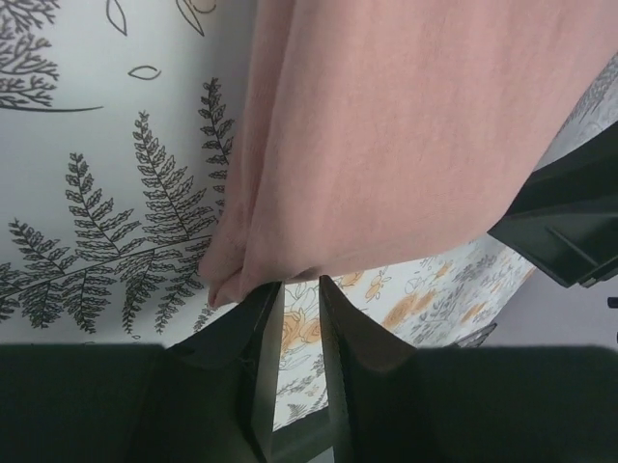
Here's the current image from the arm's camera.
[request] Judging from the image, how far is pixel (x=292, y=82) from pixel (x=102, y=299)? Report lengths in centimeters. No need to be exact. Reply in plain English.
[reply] A string stretched from pixel (x=292, y=82) to pixel (x=102, y=299) would measure 8cm.
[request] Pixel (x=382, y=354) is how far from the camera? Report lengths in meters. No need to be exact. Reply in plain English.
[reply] The camera sees pixel (x=382, y=354) at a depth of 0.07m.
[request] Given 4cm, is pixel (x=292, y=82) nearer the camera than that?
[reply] No
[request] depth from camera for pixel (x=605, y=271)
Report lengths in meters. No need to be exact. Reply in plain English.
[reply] The distance between the lens and pixel (x=605, y=271) is 0.25m.
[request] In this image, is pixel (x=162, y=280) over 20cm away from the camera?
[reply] No
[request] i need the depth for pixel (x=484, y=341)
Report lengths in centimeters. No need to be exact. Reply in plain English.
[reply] Pixel (x=484, y=341) appears at a camera distance of 77cm.
